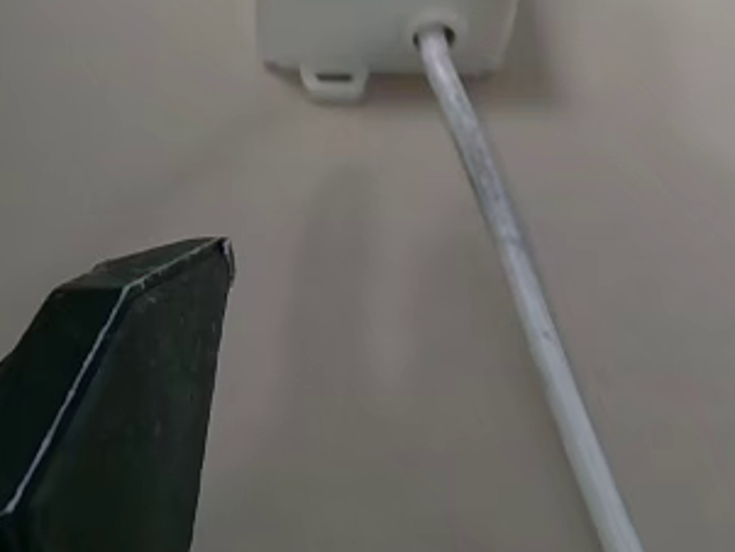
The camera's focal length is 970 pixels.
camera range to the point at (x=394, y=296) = 7.6 inches
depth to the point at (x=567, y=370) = 7.1 inches
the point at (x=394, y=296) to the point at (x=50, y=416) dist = 5.1 inches
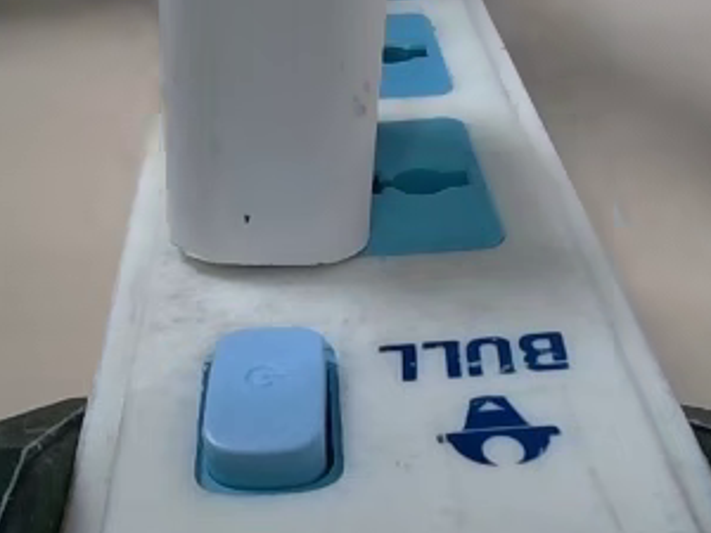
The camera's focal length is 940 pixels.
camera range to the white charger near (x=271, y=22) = 3.4 inches
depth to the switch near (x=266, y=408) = 3.0 inches
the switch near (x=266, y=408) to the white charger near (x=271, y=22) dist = 1.4 inches
